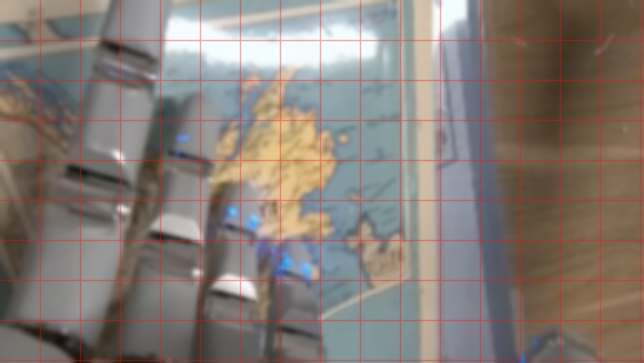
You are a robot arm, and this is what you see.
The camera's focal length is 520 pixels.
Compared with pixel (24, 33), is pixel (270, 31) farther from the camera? yep
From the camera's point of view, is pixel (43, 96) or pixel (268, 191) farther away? pixel (268, 191)
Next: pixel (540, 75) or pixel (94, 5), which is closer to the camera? pixel (94, 5)
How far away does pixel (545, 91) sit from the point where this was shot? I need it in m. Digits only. 0.298
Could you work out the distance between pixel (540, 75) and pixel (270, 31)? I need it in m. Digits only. 0.178
